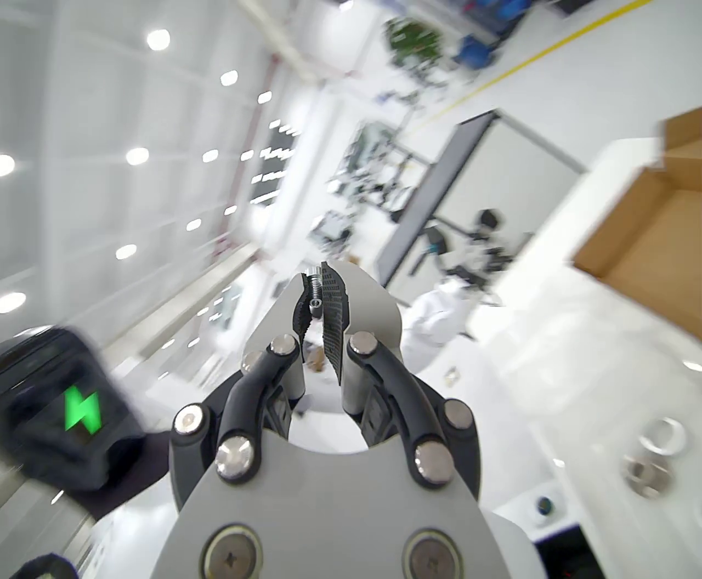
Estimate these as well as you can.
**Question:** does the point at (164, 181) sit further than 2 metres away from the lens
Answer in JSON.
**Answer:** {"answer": true}

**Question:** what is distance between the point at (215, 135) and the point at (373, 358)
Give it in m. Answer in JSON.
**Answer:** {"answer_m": 5.18}

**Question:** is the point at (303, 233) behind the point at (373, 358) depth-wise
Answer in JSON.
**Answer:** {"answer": true}

